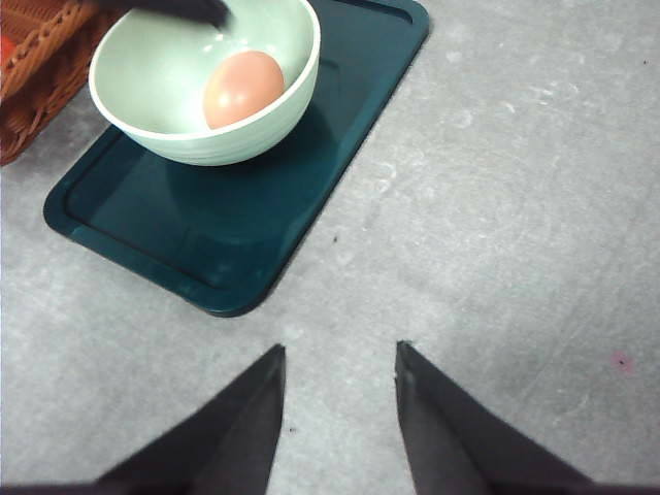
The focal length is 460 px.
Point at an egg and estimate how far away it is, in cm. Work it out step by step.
Pixel: (245, 83)
Edges: (203, 104), (279, 66)
Apparent size = sqrt((279 - 203)^2 + (104 - 66)^2) = 85 px
Actual size: about 5.2 cm
Depth = focal length * actual size / apparent size = 460 * 5.2 / 85 = 28.1 cm
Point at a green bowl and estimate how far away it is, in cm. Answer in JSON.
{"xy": [155, 62], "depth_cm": 29.9}
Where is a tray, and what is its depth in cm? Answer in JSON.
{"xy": [211, 232], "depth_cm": 28.0}
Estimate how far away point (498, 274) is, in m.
0.254
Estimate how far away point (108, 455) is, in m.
0.232
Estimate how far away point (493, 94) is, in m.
0.310
